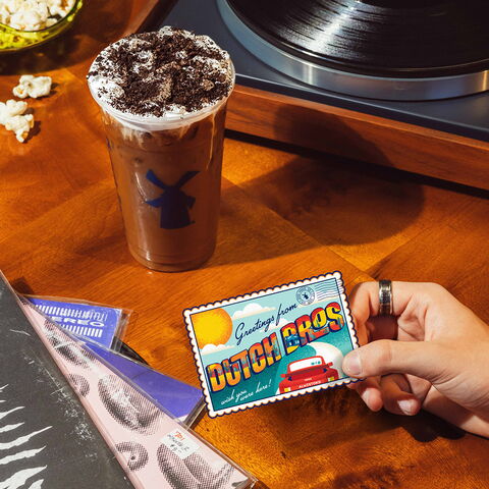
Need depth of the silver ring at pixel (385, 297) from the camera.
Close to 66.7 cm.
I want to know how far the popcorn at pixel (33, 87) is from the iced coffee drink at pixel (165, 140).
Straight line: 23.4 cm.
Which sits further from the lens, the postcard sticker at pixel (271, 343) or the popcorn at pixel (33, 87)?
The farther one is the popcorn.
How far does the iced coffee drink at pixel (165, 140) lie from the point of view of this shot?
Roughly 60.5 cm from the viewpoint.
